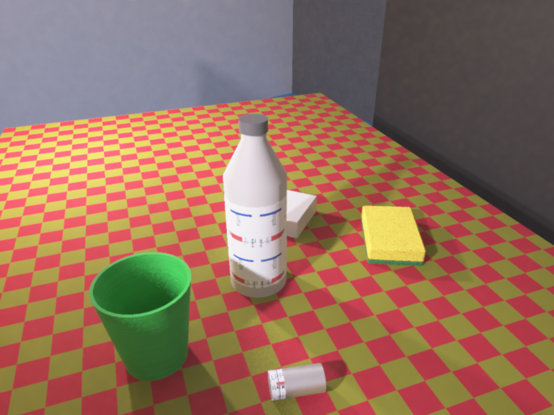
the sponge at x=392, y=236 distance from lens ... 23.3 inches.
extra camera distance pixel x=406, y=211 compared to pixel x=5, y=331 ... 6.4 inches.
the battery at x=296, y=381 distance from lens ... 15.7 inches.
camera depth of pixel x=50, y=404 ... 16.0 inches.
